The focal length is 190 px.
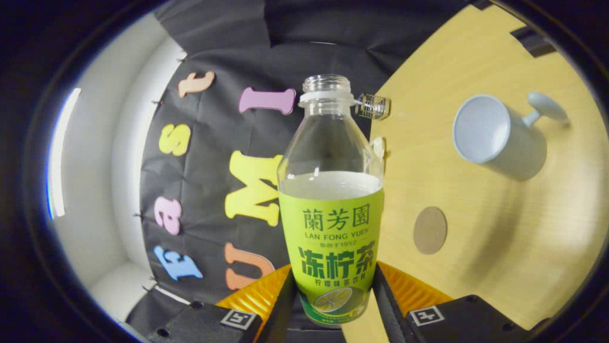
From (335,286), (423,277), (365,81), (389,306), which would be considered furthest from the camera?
(365,81)

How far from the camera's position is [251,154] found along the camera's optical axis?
0.787m

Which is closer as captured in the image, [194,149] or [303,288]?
[303,288]

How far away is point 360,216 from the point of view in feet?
0.301

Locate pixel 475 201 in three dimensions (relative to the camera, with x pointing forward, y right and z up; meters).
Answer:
(0.157, 0.202, -0.035)

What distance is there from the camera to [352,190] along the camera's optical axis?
3.51 inches

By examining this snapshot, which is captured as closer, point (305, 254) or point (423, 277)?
point (305, 254)

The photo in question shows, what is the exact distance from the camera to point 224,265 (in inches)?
30.79

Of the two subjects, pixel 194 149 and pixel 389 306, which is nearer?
pixel 389 306

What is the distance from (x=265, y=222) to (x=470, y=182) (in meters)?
0.746

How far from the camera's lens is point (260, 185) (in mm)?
781

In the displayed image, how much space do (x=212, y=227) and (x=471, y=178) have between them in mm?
939

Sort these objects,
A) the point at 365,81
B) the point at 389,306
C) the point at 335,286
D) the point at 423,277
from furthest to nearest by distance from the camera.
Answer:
the point at 365,81
the point at 423,277
the point at 335,286
the point at 389,306

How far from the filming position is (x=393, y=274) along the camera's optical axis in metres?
0.100

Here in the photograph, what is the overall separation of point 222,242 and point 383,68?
1.248m

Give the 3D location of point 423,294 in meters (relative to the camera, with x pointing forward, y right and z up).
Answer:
(0.071, 0.065, -0.080)

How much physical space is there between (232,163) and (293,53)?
0.680 metres

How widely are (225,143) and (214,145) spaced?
5.7cm

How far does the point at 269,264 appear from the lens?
770 mm

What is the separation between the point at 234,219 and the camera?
30.85 inches

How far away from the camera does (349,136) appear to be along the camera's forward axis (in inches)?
3.80

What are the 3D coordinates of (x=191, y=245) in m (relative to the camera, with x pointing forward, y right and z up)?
(0.794, -0.609, -0.410)

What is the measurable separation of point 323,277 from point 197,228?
3.010ft
